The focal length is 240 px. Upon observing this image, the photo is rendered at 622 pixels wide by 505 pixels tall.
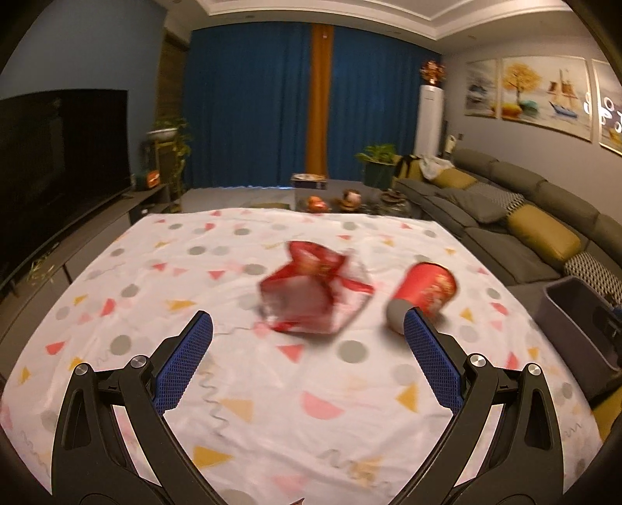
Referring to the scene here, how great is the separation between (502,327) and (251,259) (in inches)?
15.97

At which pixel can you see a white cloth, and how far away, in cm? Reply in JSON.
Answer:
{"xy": [296, 392], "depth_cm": 18.2}

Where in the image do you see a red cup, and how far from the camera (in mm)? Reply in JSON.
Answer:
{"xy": [426, 289], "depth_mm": 237}

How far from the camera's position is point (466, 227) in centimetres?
137.7

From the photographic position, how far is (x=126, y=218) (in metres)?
1.221

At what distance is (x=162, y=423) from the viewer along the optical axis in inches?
1.58

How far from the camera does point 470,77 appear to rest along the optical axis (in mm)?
1893

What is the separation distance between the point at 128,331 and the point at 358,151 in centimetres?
327.6

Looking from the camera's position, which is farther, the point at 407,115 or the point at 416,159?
the point at 407,115

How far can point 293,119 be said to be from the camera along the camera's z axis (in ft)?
9.069

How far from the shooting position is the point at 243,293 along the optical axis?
0.973 ft

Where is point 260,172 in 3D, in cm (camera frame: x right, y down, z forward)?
(-64.5, -101.1, 304.8)

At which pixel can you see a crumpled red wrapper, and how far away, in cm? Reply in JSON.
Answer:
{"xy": [311, 289], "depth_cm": 23.8}

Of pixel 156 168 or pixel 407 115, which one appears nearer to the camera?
pixel 156 168

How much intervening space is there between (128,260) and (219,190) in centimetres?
288.6

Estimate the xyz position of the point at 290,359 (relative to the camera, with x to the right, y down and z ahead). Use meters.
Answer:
(-0.018, 0.110, 0.215)

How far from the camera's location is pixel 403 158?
98.27 inches

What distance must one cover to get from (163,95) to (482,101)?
378.3 cm

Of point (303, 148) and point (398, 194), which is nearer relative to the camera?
point (398, 194)

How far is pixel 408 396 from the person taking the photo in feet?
0.577
